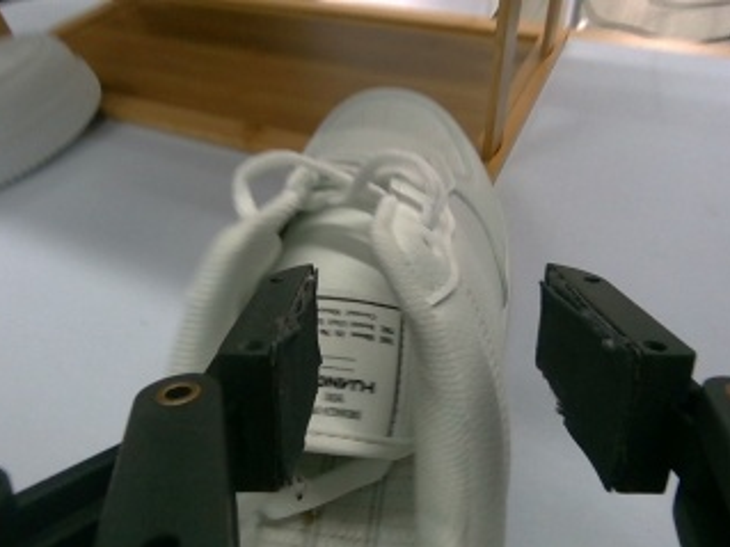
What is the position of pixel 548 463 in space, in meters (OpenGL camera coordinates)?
(0.070, -0.072, -0.186)

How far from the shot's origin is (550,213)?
273 millimetres

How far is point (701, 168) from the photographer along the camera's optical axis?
0.942ft

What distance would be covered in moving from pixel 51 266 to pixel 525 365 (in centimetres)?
25.8

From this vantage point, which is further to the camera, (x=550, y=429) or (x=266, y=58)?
(x=266, y=58)

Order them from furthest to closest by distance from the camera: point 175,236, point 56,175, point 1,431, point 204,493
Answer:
point 56,175 > point 175,236 > point 1,431 > point 204,493

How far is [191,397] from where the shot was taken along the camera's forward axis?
69mm

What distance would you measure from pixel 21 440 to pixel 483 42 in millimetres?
402

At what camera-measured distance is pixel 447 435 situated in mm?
103

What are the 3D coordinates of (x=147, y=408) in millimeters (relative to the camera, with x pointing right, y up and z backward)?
(-29, -18, -67)

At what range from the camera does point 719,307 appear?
0.223 meters

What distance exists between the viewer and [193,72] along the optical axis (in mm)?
415

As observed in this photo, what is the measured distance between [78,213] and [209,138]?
0.095 meters

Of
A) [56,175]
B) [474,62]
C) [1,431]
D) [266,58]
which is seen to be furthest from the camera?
[266,58]

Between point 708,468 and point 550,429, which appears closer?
point 708,468

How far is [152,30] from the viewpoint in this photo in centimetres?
47.8

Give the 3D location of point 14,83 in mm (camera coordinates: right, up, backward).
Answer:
(-219, 119, -319)

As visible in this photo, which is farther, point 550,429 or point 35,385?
point 35,385

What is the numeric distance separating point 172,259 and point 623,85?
327mm

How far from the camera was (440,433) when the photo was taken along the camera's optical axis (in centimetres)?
10.3

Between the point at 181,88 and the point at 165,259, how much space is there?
0.616ft

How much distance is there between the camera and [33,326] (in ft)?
0.839

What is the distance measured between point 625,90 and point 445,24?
0.164m
